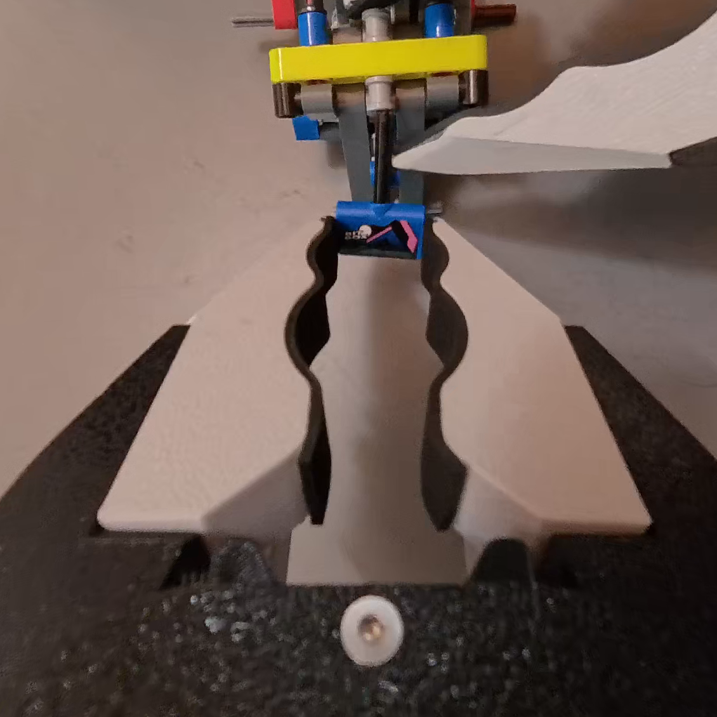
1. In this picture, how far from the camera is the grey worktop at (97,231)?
The grey worktop at (97,231) sits 19.7 centimetres from the camera.
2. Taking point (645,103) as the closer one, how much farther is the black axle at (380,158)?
The camera's distance to the black axle at (380,158) is greater than its distance to point (645,103) by 4.2 centimetres.
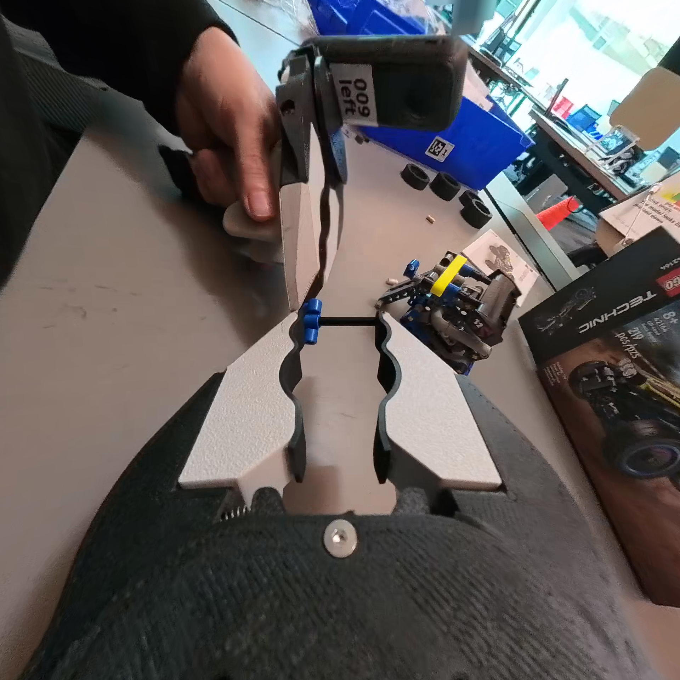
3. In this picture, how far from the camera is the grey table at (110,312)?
The grey table at (110,312) sits 15.2 centimetres from the camera.
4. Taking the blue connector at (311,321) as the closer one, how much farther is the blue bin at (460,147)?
The camera's distance to the blue bin at (460,147) is greater than its distance to the blue connector at (311,321) by 33.1 centimetres.
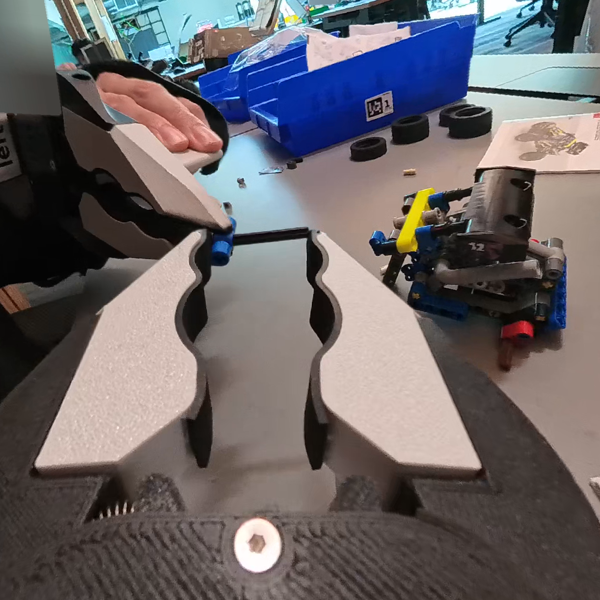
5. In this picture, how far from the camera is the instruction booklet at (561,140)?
The instruction booklet at (561,140) sits 38.9 centimetres from the camera.
